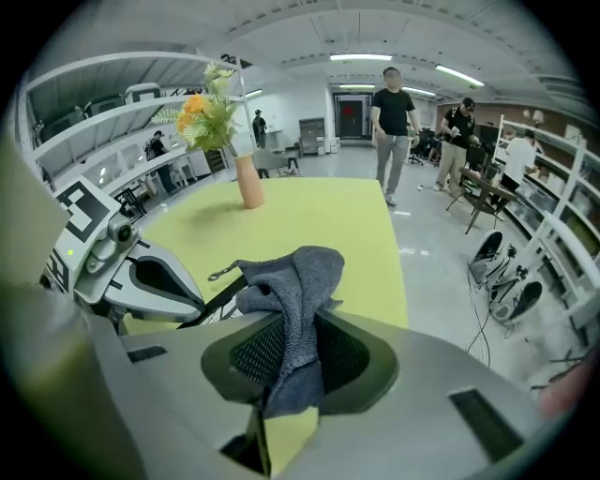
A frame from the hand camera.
Need depth of the spot at (179, 169) from the camera. 9.4 ft.
Which is more close to camera, the spot at (423, 160) or the spot at (399, 146)? The spot at (399, 146).
Distance between the spot at (285, 123) and the spot at (399, 146) please 14.5 ft.
Figure out the depth difference between the spot at (285, 123) and the closer spot at (338, 167) 2.8 ft.
Between the spot at (202, 237) and the spot at (423, 160), what's the distance? 21.2 ft.
